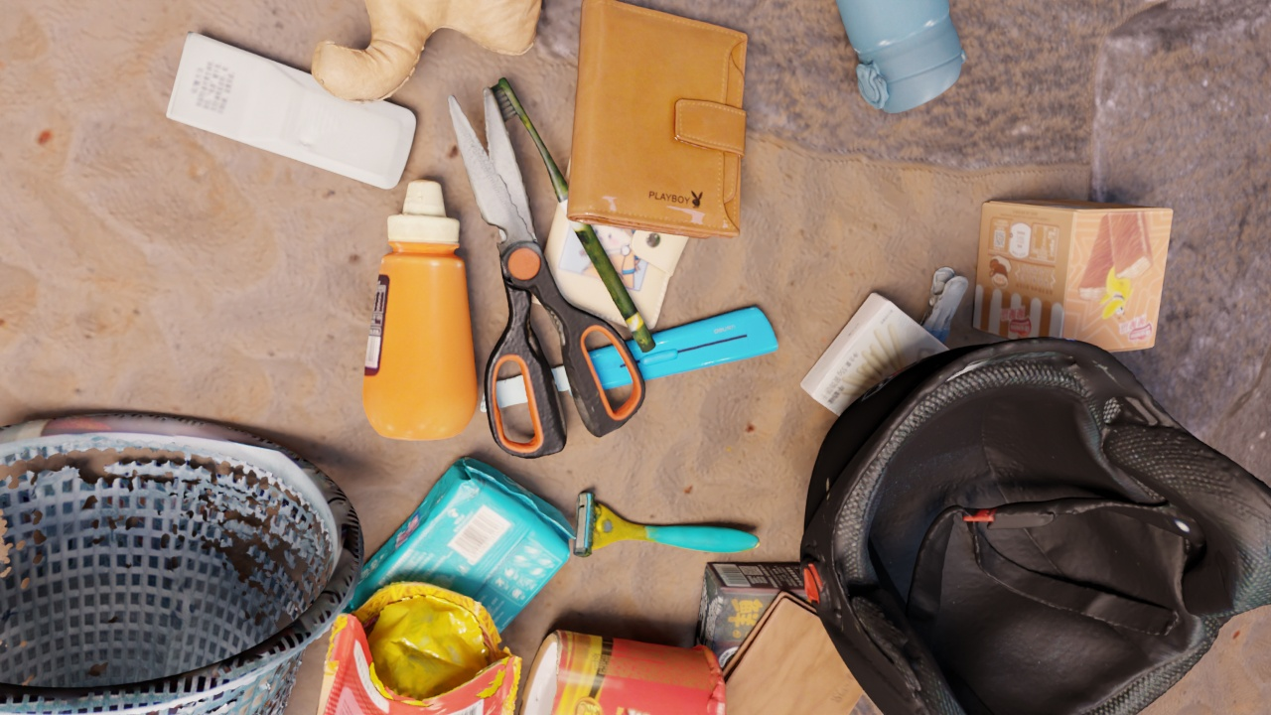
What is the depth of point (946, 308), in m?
0.640
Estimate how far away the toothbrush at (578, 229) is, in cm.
54.8
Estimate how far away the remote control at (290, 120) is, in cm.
50.6
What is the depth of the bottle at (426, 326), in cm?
53.3
